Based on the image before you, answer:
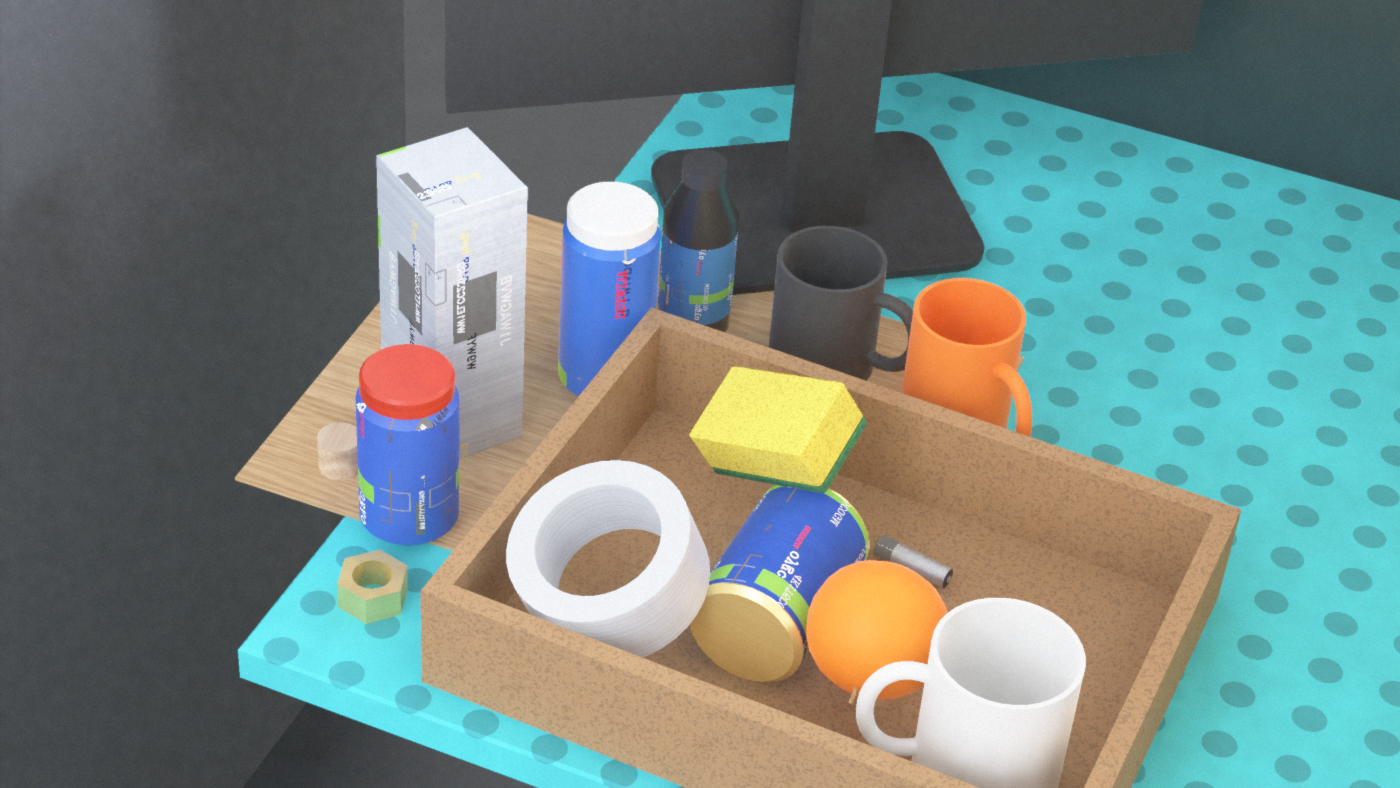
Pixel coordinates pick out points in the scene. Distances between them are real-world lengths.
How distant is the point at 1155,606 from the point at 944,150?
1.652 ft

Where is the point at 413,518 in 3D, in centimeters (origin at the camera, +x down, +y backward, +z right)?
(7.7, -159.0, -17.6)

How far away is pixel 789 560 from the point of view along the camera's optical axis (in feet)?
4.964

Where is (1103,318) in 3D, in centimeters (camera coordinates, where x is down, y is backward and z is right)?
(-5.4, -183.6, 28.6)

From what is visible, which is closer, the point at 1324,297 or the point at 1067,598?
the point at 1067,598

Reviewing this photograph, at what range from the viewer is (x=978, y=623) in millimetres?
1460

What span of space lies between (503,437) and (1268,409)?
1.718 ft

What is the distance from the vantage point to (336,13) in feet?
7.061

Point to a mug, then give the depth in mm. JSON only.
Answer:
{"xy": [994, 669], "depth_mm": 1486}

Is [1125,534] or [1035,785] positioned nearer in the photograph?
[1035,785]

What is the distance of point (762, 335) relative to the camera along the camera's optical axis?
1793 mm

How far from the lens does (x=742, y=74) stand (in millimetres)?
1803

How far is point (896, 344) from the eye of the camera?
1.795 metres

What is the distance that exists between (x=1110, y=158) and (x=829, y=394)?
535 mm

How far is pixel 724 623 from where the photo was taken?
1.512 m

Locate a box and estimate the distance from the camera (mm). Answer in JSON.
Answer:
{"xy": [458, 274], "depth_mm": 1577}

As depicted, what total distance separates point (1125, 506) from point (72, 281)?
0.787m

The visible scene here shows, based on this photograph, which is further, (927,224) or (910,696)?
(927,224)

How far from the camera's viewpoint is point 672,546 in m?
1.469
